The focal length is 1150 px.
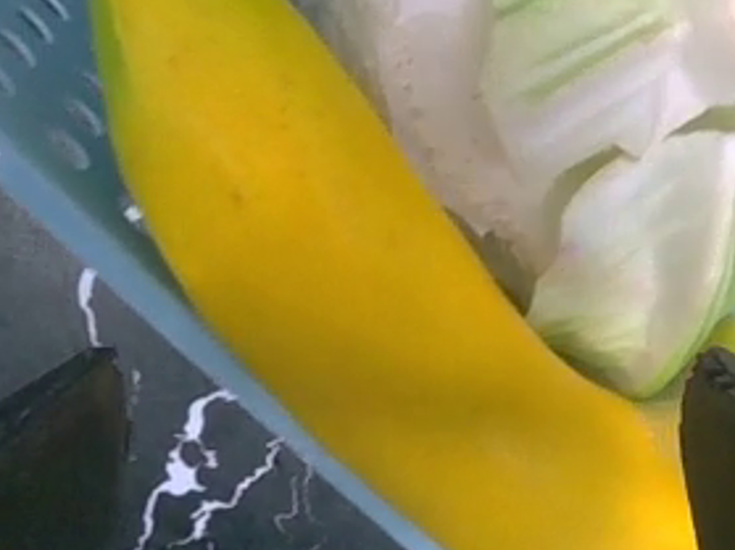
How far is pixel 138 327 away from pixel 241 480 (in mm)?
47

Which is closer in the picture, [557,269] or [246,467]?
[557,269]

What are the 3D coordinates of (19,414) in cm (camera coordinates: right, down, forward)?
(-3.5, 1.4, 11.6)

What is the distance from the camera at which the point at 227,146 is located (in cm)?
14.6

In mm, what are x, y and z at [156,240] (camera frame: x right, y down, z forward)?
(-29, -5, 158)

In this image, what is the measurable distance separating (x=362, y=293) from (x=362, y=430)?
24 millimetres

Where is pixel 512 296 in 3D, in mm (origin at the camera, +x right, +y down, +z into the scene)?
(22, 3, 170)

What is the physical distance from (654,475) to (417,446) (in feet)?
0.127

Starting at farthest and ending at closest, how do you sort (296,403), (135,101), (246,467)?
1. (246,467)
2. (296,403)
3. (135,101)

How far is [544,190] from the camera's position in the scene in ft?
0.528

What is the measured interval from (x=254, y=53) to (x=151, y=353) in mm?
129

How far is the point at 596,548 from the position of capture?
179mm

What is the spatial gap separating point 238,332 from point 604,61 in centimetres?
6.2

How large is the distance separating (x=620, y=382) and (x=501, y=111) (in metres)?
0.052

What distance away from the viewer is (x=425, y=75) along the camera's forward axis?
156mm

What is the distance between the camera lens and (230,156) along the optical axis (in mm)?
146

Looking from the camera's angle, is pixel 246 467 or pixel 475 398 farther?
pixel 246 467

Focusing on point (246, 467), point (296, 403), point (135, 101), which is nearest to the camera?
point (135, 101)

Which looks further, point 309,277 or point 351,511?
point 351,511

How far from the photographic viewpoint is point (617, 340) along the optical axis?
0.176 meters

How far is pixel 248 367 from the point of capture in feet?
0.549

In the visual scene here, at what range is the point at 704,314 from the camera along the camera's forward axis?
177mm

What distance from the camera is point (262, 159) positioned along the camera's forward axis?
14.6 centimetres
